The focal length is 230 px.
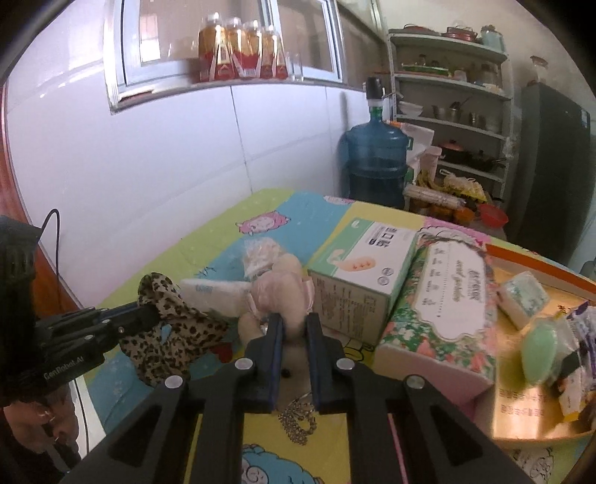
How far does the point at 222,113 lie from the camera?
0.386 metres

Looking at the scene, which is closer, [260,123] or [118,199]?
[118,199]

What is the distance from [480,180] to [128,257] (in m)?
2.186

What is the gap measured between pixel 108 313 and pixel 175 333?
0.197ft

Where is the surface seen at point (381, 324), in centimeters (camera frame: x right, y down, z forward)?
(6.2, 4.6, 15.2)

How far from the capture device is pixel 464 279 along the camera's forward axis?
0.140 m

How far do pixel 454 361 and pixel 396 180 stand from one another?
90.4 centimetres

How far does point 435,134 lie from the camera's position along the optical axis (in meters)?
1.505

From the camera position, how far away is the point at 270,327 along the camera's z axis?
0.103m

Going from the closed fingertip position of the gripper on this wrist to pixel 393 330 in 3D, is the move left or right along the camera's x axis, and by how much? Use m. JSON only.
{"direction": "right", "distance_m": 0.060}

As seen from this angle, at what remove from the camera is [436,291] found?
0.139 meters

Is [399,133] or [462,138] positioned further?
[462,138]

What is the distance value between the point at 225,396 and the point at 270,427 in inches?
4.28

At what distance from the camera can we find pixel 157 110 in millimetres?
273

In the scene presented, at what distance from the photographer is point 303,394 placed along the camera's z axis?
9.6cm

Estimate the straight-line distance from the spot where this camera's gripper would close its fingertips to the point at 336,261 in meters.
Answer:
0.061

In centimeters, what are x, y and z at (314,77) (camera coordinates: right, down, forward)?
(7.7, -74.5, 70.8)

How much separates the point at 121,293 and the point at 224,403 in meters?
0.331

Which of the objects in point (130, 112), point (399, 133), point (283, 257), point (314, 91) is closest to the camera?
point (283, 257)

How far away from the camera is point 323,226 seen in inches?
13.49

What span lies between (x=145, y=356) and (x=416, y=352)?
18.7 centimetres

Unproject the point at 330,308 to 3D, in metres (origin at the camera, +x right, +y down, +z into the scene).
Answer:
(0.028, 0.039, 0.178)

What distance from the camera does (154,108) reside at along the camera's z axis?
268 mm

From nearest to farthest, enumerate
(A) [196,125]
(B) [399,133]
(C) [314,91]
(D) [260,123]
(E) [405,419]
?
(E) [405,419] → (A) [196,125] → (D) [260,123] → (C) [314,91] → (B) [399,133]

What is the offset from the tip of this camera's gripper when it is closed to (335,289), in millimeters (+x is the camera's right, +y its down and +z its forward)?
(27, -16, 32)

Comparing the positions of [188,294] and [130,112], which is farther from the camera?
[130,112]

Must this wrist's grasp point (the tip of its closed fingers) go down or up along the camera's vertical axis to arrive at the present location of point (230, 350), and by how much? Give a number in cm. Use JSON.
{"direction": "down", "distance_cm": 4.5}
